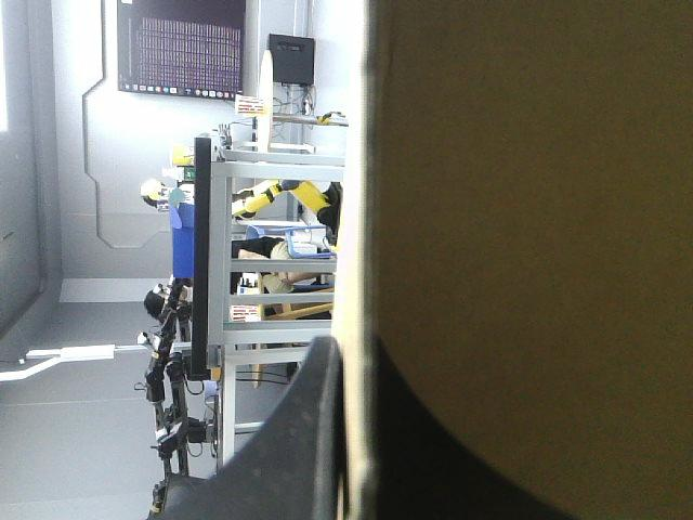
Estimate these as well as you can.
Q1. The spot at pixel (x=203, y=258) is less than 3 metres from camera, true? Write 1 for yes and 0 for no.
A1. 1

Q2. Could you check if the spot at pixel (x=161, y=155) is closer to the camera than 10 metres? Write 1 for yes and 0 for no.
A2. 1

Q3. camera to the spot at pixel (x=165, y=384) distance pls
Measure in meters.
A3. 1.87 metres.

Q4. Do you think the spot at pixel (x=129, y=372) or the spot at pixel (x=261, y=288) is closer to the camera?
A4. The spot at pixel (x=261, y=288).

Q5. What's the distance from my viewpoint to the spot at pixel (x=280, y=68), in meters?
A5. 4.62 metres.

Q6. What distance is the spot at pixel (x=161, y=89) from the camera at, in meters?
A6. 4.63 metres.

